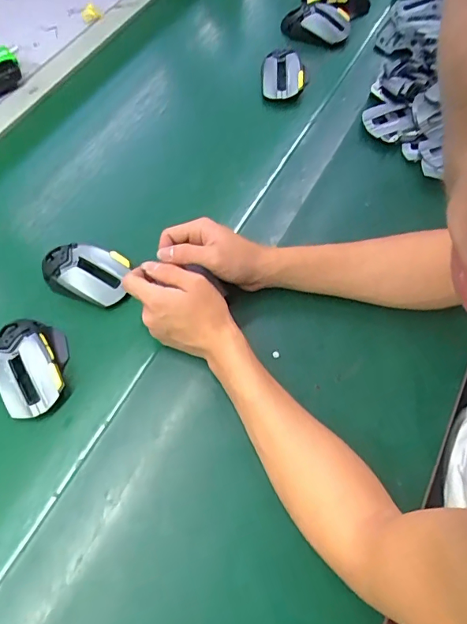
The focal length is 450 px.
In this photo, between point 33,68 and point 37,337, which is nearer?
point 37,337

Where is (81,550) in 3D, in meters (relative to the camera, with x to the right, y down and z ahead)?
(-0.135, 0.211, 0.404)

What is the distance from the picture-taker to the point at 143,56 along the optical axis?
746mm

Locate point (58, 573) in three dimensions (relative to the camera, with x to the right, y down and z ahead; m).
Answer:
(-0.151, 0.226, 0.392)

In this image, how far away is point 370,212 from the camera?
1.919ft

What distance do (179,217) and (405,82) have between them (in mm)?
573

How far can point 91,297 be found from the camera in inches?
20.03

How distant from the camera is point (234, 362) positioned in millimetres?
436

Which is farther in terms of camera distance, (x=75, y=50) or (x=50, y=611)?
(x=75, y=50)

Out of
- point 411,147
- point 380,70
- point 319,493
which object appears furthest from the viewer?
point 380,70

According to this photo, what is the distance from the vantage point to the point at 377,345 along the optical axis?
0.485m

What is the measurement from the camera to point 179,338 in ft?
1.472

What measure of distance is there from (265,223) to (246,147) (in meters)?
0.603

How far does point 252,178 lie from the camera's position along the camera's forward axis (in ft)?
3.789

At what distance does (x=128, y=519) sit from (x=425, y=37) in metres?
0.754

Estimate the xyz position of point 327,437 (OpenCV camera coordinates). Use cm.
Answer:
(8.4, 11.1, 40.4)

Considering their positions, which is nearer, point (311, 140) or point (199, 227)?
point (199, 227)

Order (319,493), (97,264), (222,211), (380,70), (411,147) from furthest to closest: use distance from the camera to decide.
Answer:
1. (222,211)
2. (380,70)
3. (411,147)
4. (97,264)
5. (319,493)

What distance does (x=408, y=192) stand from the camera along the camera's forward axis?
1.931ft

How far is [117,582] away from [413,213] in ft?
1.725

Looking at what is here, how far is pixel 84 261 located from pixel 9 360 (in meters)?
0.133

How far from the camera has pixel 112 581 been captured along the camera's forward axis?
1.318 feet

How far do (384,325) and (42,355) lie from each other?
36.0 centimetres
